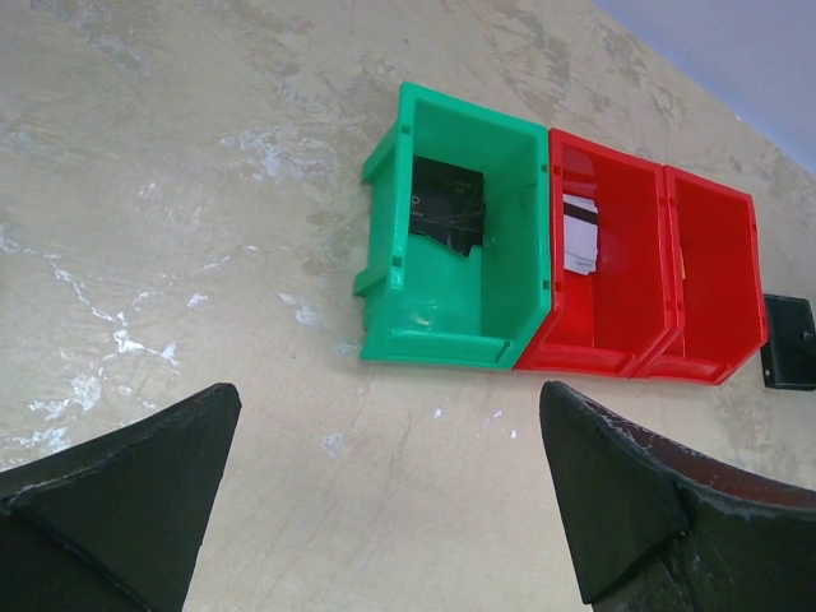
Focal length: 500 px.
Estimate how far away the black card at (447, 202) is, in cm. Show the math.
Physical size ~ 6.8 cm
Endpoints: (444, 245), (450, 165)
Size in the image = sqrt((450 - 444)**2 + (245 - 165)**2) = 80 px
Depth = focal length * physical size / size in the image = 500 * 6.8 / 80 = 42.5 cm
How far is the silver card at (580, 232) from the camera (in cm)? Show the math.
Physical size ~ 7.4 cm
Endpoints: (580, 196), (580, 274)
Size in the image = 274 - 196 = 78 px
Depth = focal length * physical size / size in the image = 500 * 7.4 / 78 = 47.4 cm
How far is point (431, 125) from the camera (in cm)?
35.9
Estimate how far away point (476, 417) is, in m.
0.395
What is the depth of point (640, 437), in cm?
9.9
